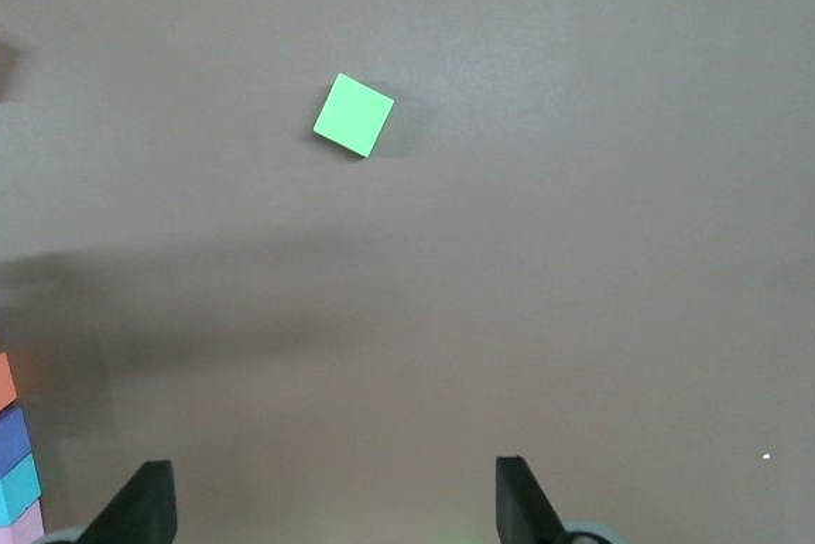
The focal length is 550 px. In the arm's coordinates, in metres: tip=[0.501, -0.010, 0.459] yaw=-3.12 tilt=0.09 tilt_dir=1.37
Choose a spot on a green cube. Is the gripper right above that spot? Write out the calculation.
Green cube: at (353, 115)
Going straight down, the gripper lands at: (367, 235)
Gap right in the picture ≈ -0.011 m
Gap up in the picture ≈ 0.128 m
Picture right, in the arm's axes = (cos(yaw), sin(yaw)) = (cos(-3.12), sin(-3.12)) = (-1.000, -0.022)
Picture up, in the arm's axes = (-sin(yaw), cos(yaw)) = (0.022, -1.000)
Move = gap right × picture right + gap up × picture up = -0.011 × (-1.000, -0.022) + 0.128 × (0.022, -1.000) = (0.014, -0.128) m
New position = tip + move = (0.501, -0.010) + (0.014, -0.128) = (0.515, -0.138) m
Length of the move = √(0.014² + (-0.128)²) = 0.129 m
Lined up (within 0.02 m)? 0.129 ≥ 0.02, so no
